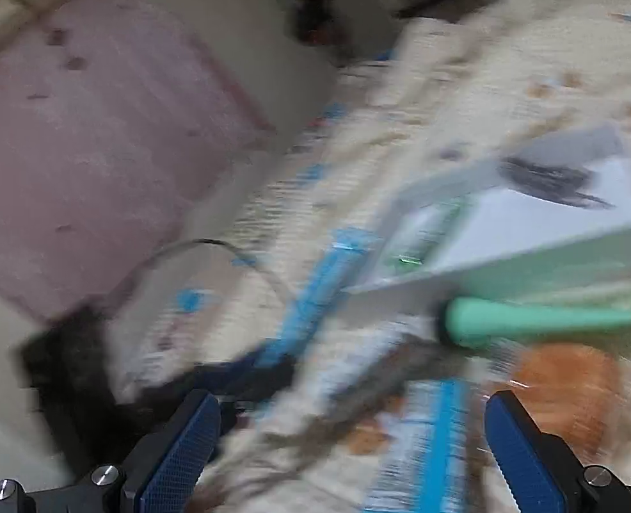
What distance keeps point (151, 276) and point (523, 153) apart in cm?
147.4

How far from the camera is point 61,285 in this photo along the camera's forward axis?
4.179 ft

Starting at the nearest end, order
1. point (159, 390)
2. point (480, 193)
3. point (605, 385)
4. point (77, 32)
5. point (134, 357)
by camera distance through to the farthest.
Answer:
point (605, 385) → point (159, 390) → point (480, 193) → point (134, 357) → point (77, 32)

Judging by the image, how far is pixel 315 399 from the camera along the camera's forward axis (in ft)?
0.903

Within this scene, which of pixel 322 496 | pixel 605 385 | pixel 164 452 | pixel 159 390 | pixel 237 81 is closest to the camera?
pixel 164 452

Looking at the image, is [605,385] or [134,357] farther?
[134,357]

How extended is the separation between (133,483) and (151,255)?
5.199 ft

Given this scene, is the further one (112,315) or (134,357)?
(112,315)

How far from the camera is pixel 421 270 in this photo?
1.092ft

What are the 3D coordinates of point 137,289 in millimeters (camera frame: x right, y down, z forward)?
(-719, 122, 1472)

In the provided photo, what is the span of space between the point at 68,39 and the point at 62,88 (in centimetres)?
23.7

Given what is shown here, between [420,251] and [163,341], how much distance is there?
0.902 meters

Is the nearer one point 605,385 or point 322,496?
point 605,385

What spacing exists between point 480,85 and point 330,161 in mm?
432

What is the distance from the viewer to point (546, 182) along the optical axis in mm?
299

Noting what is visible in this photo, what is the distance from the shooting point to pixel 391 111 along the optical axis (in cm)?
79.6

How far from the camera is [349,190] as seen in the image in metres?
0.676

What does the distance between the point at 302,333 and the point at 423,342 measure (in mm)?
82

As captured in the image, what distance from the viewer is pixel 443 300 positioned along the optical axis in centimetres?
25.4

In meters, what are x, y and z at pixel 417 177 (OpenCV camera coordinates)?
(0.133, -0.105, 0.501)

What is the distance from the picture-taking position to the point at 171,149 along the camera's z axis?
158.1 cm

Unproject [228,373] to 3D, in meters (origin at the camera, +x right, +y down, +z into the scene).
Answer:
(-0.059, 0.076, 0.249)

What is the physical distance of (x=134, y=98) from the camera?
4.794ft
